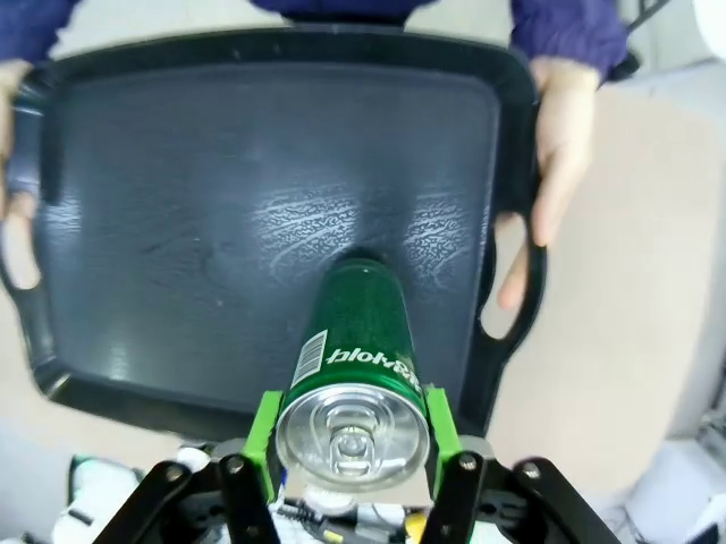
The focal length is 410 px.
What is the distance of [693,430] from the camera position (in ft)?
5.110

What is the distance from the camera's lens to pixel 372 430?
11.4cm

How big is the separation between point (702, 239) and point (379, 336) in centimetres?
55.0

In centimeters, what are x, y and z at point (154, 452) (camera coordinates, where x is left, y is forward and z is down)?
(32.1, 54.0, 25.9)

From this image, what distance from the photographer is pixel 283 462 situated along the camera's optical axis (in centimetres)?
11.7

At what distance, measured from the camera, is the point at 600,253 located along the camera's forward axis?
0.443 m

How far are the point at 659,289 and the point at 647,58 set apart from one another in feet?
4.010

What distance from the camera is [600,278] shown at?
0.450 m

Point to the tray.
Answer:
(194, 217)

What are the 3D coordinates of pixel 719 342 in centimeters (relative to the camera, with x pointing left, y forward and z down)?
(-170.7, 143.3, 28.3)

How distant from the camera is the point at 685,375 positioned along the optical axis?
484 millimetres

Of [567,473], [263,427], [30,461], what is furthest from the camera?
[30,461]

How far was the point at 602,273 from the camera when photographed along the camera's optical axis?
449 mm

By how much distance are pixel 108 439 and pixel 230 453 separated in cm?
61.4

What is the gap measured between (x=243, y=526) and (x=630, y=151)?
1.727 feet

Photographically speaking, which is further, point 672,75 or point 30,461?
point 30,461

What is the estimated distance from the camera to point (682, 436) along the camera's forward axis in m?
1.567

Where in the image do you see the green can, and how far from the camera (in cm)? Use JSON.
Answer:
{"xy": [354, 363], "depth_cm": 12.3}
